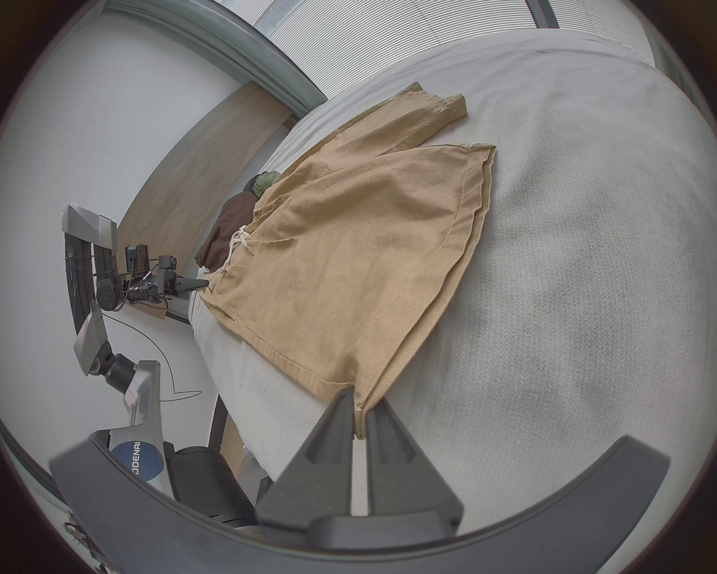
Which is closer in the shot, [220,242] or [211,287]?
[211,287]

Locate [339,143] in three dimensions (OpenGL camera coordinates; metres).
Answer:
(-0.029, 0.224, -0.259)

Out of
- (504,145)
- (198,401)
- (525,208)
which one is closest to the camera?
(525,208)

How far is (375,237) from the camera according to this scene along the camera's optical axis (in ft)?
0.54

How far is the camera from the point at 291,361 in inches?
6.41

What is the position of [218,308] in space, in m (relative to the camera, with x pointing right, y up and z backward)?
(-0.237, -0.035, -0.285)

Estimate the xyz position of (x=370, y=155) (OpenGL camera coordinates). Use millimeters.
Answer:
(15, 162, -210)

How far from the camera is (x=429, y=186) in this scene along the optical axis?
14.5 cm

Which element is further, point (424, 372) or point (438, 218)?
point (438, 218)

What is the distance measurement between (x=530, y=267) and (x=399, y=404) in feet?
0.38

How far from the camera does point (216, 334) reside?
35.7 cm

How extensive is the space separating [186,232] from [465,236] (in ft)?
3.63

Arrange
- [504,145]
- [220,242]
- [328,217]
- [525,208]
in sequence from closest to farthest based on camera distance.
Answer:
[525,208] → [504,145] → [328,217] → [220,242]

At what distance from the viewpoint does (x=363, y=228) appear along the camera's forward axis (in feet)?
0.58

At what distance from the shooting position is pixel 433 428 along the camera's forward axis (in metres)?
0.09

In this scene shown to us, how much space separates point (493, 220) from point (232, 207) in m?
0.70

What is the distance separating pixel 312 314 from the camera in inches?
6.79

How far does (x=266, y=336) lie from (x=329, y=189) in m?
0.18

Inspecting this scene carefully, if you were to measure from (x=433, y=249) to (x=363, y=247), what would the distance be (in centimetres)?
6.4

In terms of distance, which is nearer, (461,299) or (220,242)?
(461,299)

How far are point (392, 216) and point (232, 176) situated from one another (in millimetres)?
1137

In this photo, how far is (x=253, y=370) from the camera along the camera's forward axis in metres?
0.22

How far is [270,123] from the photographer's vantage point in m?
0.95
